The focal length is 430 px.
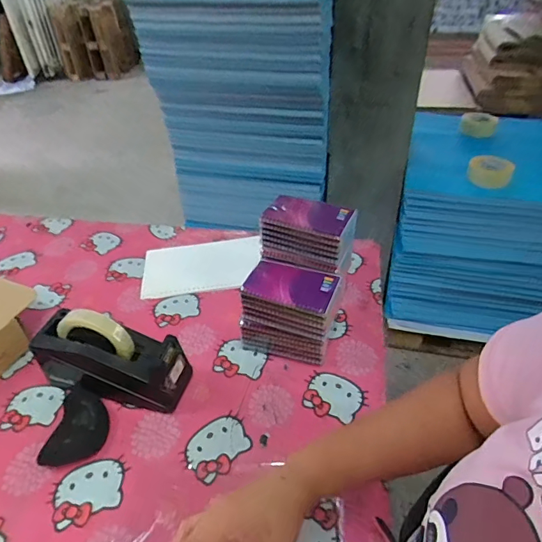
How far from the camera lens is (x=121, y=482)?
20.69 inches

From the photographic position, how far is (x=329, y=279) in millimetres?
626

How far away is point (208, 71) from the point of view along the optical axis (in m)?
1.345

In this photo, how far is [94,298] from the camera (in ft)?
2.579

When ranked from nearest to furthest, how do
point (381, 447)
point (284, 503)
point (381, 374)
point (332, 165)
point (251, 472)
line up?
point (284, 503)
point (381, 447)
point (251, 472)
point (381, 374)
point (332, 165)

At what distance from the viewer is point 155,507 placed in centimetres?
50.3

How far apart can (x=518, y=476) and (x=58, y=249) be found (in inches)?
35.68

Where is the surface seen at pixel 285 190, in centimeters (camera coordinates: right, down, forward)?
(5.3, -29.9, 159.1)

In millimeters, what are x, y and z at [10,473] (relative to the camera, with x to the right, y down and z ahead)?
(-327, 254, 540)

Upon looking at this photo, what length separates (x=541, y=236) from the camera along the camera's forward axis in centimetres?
135.5

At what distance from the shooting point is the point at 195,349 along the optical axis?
688mm

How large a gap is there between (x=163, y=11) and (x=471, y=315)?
144.5 centimetres

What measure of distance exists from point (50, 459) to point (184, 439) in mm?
165

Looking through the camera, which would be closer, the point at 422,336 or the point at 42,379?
the point at 42,379

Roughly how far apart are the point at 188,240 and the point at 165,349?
0.374 m

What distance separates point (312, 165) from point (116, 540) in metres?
1.272

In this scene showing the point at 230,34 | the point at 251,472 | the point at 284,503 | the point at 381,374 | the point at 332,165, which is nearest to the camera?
the point at 284,503

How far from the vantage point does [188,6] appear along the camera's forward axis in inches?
49.17

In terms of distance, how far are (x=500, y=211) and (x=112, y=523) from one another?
1.328 m

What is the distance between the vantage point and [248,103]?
1.387 meters

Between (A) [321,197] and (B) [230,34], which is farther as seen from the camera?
(A) [321,197]

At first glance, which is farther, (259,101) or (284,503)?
(259,101)

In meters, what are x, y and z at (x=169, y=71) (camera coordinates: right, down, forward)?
(-0.324, -0.637, 1.375)
